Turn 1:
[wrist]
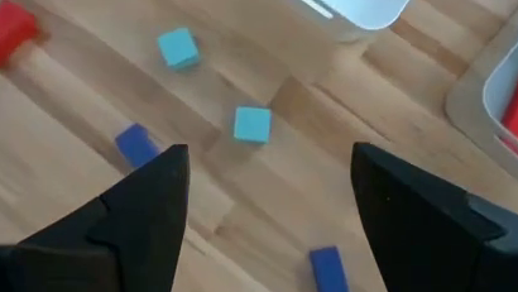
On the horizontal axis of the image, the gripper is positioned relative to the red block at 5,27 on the right.
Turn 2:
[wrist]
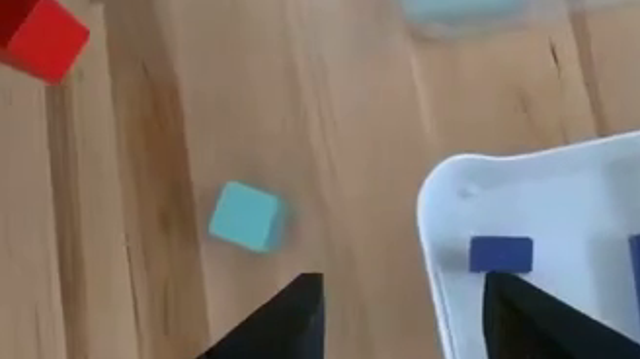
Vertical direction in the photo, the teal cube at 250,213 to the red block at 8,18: up.
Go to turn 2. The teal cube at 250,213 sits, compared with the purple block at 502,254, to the left in the photo.
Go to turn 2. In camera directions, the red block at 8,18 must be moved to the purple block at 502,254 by 199 mm right, 95 mm down and 5 mm back.
